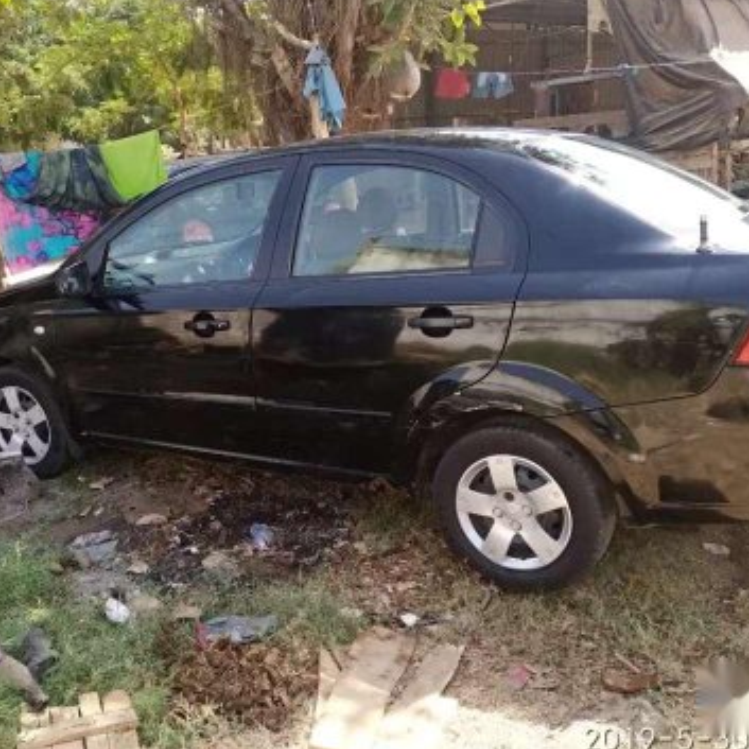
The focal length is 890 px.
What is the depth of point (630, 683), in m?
2.754
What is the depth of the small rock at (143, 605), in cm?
341.2
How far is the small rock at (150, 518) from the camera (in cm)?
417.2
